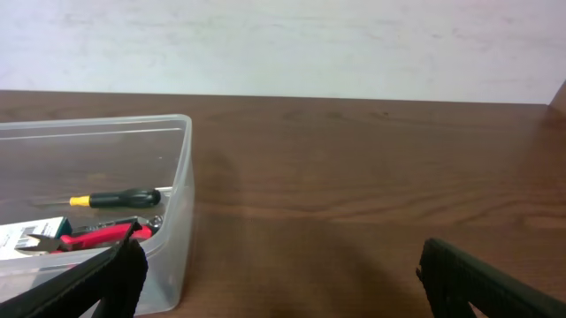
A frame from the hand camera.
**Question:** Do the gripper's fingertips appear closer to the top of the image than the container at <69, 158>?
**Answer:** no

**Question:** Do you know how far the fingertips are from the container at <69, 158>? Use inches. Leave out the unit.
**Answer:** 13.0

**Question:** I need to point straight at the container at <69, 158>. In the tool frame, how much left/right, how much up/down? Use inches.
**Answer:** left: 9.4, down: 2.5

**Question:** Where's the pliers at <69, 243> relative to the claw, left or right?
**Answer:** left

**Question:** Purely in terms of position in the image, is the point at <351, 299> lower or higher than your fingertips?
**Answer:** lower

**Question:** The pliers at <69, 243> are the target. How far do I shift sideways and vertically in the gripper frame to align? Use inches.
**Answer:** left: 7.3, down: 3.9

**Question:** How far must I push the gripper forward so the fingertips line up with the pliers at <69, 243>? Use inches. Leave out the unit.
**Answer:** 4.8

